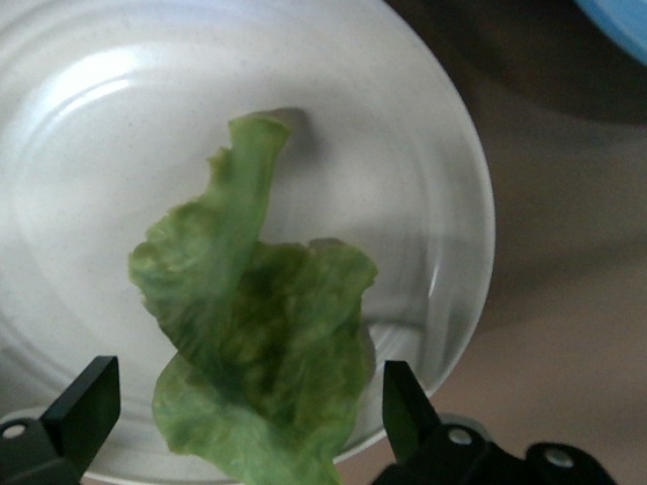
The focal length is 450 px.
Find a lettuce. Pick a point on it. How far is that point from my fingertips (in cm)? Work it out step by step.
Where the fingertips would meet: at (252, 381), depth ~ 16.4 cm
Lettuce: at (259, 389), depth ~ 13.8 cm
Ahead = object depth - fingertip depth = 13.8 - 16.4 = -2.6 cm
Right of the fingertips ~ 0.4 cm
Down from the fingertips ~ -0.8 cm
Distance = sqrt(ahead**2 + right**2 + down**2) = sqrt((-2.6)**2 + 0.4**2 + (-0.8)**2) = 2.7 cm
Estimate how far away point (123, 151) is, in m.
0.143
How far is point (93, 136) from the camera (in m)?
0.141
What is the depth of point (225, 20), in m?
0.124
